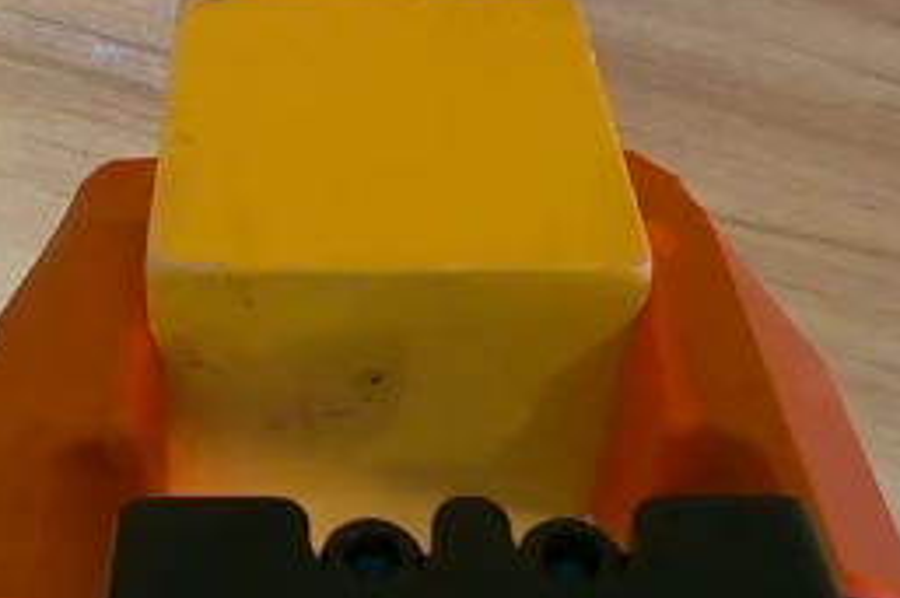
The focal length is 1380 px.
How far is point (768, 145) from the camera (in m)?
0.198
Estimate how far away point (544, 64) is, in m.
0.131
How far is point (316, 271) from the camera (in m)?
0.113
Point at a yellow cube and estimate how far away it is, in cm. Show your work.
Pixel: (397, 271)
Endpoints: (148, 262), (646, 262)
Size in the image = 646 − 148 = 498 px
Real size ≈ 4.1 cm
Depth = focal length × real size / size in the image = 1380 × 4.1 / 498 = 11.4 cm
